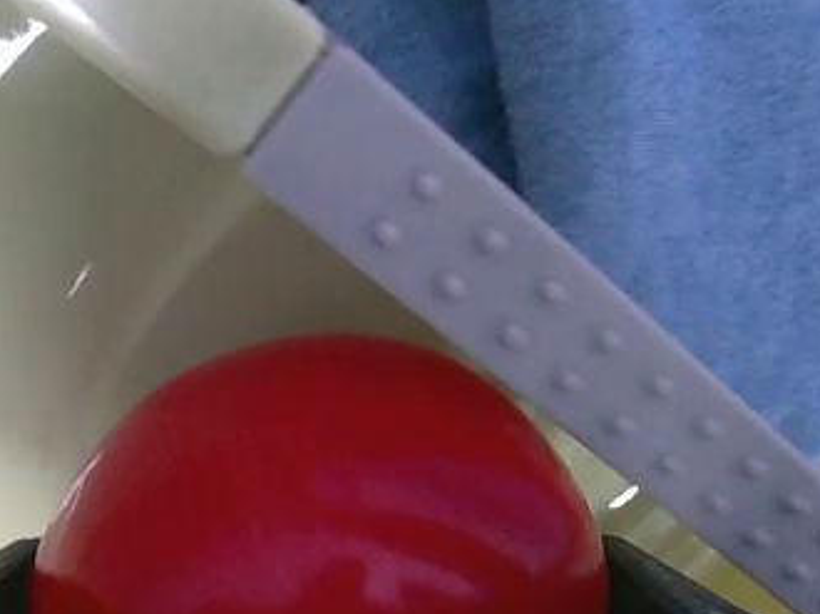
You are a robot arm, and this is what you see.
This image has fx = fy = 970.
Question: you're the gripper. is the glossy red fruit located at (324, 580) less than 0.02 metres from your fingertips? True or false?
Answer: False

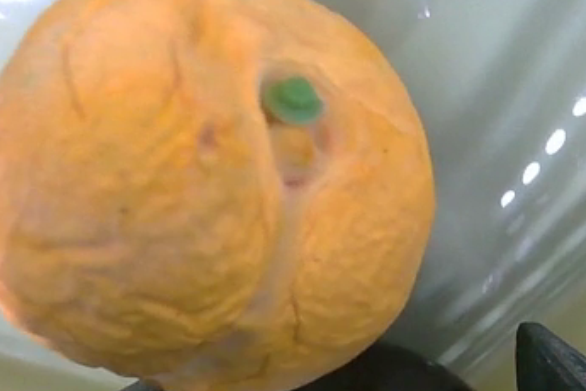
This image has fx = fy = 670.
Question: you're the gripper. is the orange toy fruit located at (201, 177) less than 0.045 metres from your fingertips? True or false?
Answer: False

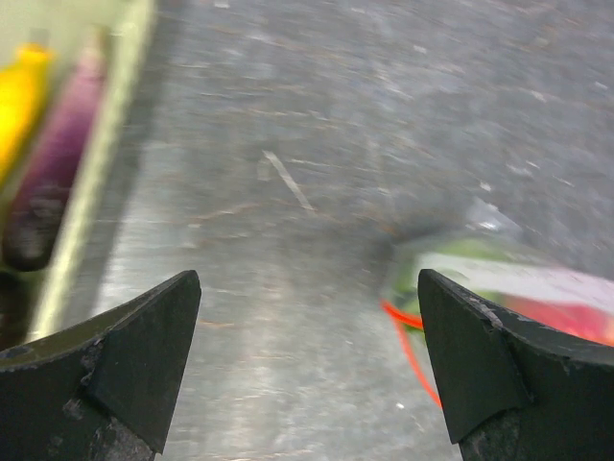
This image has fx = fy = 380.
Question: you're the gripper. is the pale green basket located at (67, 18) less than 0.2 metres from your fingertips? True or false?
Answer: False

